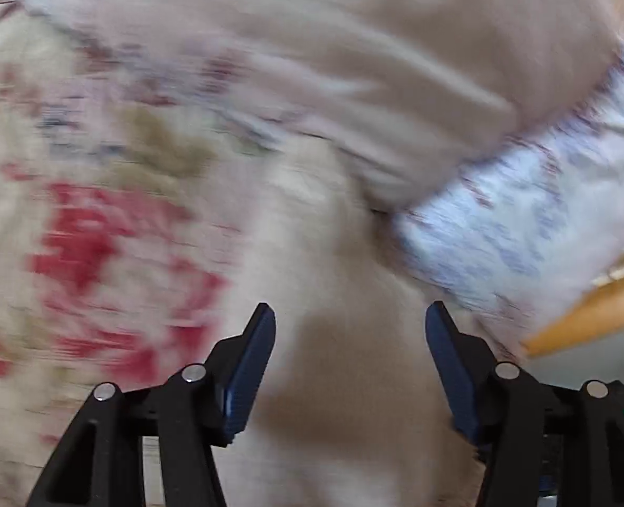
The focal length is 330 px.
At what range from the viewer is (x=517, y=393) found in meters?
0.063

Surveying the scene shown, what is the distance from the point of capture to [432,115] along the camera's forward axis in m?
0.213

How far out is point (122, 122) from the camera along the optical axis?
16.5 centimetres

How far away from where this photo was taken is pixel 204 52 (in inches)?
6.32

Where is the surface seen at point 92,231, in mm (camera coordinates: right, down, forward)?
(-118, -9, 144)

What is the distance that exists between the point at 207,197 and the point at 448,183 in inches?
9.08

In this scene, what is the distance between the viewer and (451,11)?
5.36 inches

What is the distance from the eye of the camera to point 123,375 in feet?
0.434

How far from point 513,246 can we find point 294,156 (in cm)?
25.8

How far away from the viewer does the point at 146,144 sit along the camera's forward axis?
174 millimetres

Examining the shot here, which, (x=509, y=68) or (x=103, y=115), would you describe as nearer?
(x=103, y=115)

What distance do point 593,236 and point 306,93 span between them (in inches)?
16.10

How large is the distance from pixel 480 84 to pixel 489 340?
0.404 meters

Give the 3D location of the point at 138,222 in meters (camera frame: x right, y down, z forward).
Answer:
(-0.097, -0.016, 0.162)

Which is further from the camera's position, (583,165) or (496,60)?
(583,165)

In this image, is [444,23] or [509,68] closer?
[444,23]

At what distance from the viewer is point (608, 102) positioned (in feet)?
0.704
